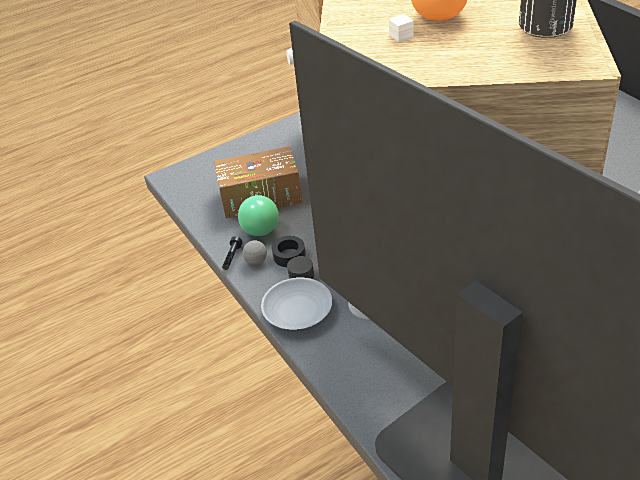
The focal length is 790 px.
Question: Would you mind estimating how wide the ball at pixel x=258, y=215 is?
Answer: 6.2 centimeters

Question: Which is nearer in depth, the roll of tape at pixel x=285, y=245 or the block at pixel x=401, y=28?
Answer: the block

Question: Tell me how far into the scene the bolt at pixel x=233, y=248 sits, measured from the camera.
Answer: 119.4 centimeters

